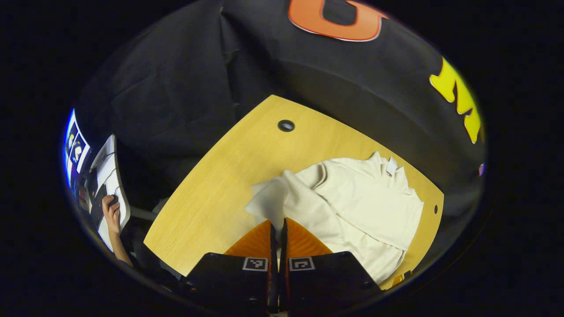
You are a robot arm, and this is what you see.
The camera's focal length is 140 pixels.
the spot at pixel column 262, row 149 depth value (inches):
14.9
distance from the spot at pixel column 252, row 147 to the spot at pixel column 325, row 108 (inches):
10.7
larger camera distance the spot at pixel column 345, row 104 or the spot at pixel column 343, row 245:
spot at pixel column 345, row 104
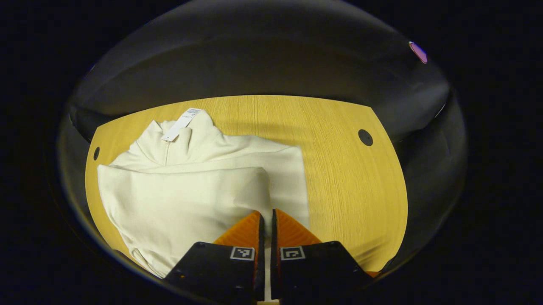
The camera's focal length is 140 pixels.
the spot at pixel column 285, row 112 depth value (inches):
11.1
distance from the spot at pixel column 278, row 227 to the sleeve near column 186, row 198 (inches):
5.9
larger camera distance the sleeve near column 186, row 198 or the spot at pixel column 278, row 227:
sleeve near column 186, row 198
